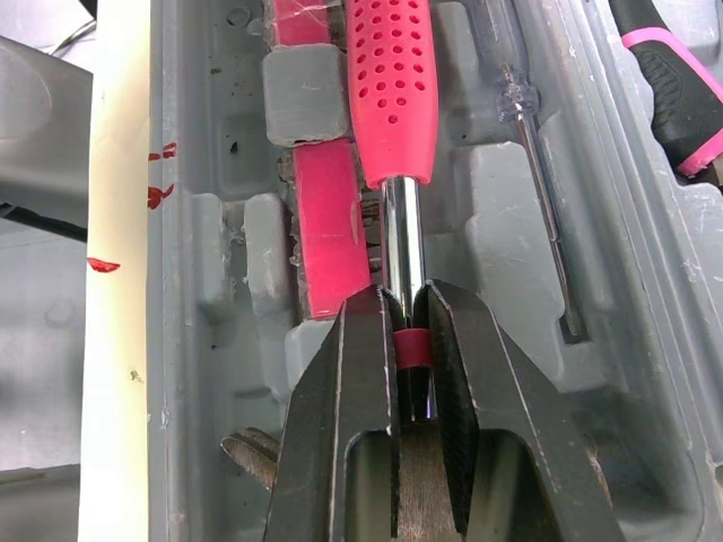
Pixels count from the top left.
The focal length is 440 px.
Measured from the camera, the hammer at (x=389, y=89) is 4.1 inches away.
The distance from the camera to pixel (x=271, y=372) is 4.4 inches.
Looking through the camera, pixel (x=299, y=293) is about 4.4 inches away.
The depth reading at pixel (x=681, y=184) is 4.5 inches.
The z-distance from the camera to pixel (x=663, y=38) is 4.7 inches.
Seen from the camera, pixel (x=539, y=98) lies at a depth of 4.9 inches.
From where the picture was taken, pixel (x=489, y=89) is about 5.1 inches away.
